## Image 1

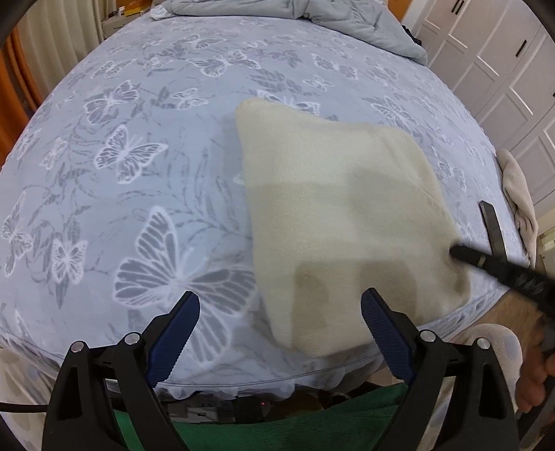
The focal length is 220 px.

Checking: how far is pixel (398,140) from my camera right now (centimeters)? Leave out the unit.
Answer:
23.7
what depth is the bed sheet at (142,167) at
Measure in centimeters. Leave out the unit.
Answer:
24.2
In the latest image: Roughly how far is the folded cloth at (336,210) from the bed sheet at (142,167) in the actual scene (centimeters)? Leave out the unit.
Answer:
24.1
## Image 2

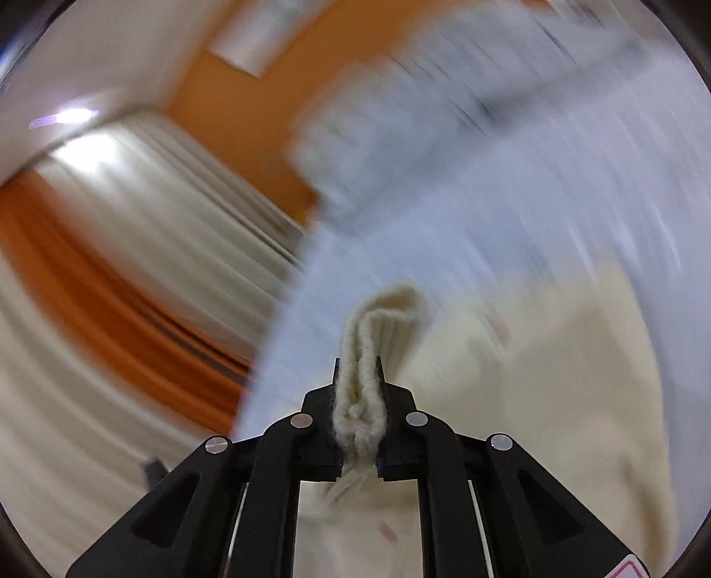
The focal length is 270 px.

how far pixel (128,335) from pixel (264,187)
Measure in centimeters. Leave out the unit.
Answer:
156.7
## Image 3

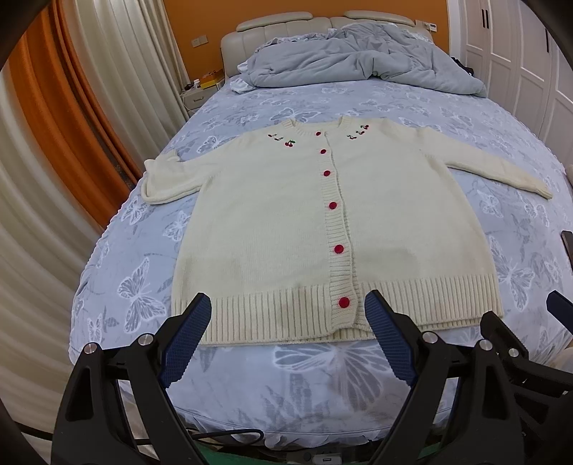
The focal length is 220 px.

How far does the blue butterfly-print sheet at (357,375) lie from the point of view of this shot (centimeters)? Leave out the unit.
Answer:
19.6
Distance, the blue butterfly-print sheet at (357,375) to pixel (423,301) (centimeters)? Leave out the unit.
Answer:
11.8
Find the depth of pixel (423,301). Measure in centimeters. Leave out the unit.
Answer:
22.1
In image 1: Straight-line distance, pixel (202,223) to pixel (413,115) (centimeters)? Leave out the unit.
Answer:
55.2
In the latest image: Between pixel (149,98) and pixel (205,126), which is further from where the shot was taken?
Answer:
pixel (149,98)
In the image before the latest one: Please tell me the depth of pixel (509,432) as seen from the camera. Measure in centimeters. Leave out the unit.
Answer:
18.9
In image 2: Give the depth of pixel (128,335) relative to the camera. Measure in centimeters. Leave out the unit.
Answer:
95.3
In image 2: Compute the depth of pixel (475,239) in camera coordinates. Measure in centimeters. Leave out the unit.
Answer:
39.0
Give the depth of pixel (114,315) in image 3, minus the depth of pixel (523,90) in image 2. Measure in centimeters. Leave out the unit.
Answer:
-17.3
